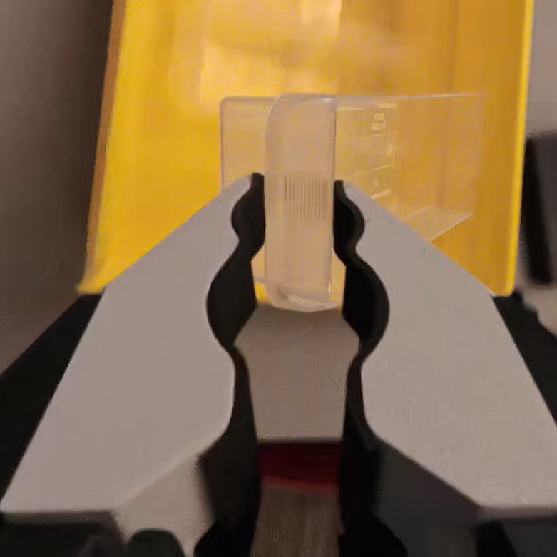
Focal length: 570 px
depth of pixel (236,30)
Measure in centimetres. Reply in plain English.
From the lens, pixel (236,30) is about 32.3 cm away.

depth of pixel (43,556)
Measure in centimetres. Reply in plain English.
From the lens, pixel (43,556) is about 6.4 cm away.

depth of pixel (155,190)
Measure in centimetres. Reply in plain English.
From the lens, pixel (155,190) is about 31.2 cm away.

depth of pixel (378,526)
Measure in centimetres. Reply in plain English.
From the lens, pixel (378,526) is about 32.8 cm away.

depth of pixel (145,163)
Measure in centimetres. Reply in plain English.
From the lens, pixel (145,163) is about 30.8 cm away.

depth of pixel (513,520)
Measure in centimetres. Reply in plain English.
From the lens, pixel (513,520) is about 6.4 cm away.

